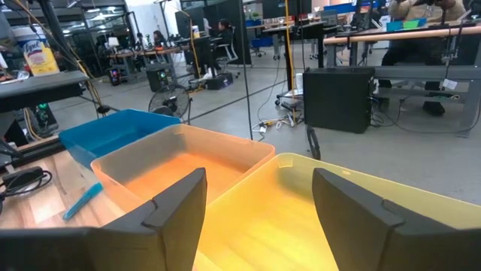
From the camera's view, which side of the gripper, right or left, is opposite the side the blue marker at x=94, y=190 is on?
Right.
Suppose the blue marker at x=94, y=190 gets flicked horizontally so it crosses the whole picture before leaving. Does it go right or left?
Right.
